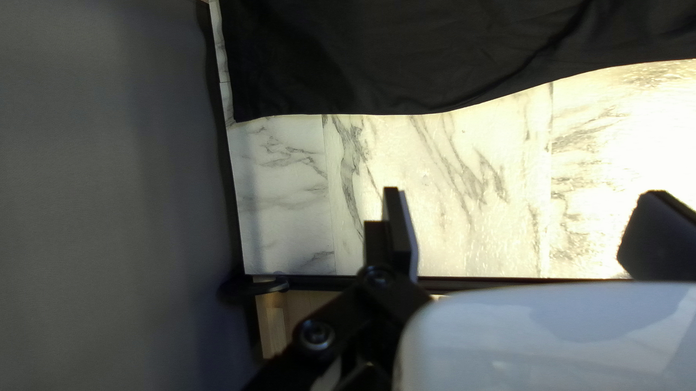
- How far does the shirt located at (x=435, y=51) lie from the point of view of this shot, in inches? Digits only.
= 20.3
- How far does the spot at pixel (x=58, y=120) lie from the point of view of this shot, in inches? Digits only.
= 15.0
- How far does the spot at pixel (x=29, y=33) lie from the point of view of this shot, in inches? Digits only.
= 14.1
